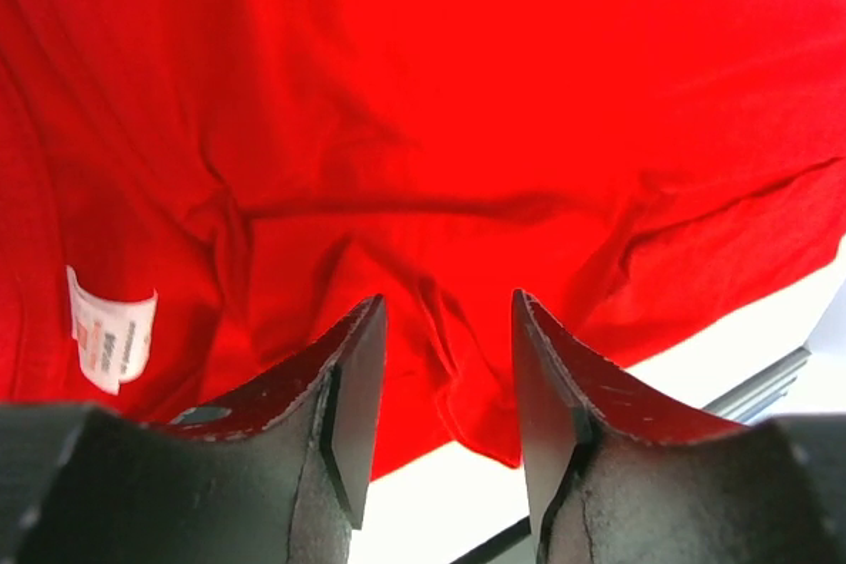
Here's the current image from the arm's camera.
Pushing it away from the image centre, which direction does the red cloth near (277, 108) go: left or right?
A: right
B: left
B
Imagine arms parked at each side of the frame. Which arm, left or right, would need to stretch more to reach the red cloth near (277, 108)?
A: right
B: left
A
